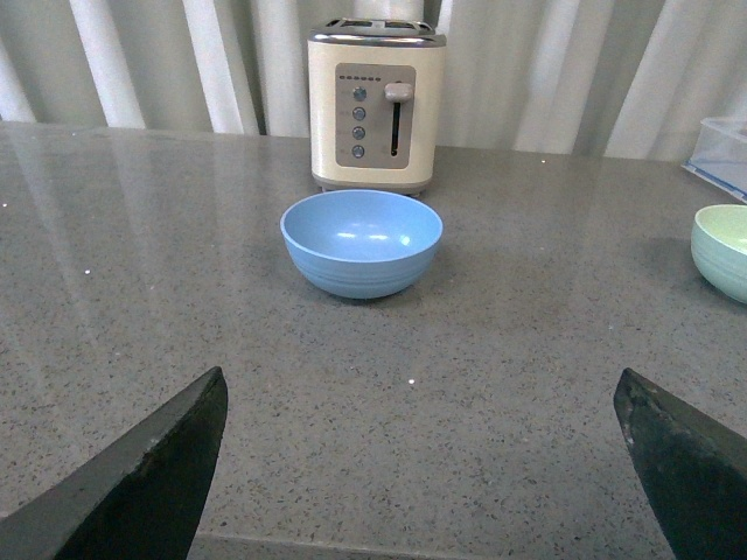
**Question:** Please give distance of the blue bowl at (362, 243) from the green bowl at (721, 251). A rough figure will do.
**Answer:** 306 millimetres.

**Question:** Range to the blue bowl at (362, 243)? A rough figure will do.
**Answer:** 449 millimetres.

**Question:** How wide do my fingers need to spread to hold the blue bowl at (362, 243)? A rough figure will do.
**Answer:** 118 millimetres.

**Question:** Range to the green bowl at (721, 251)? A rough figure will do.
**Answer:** 379 millimetres.

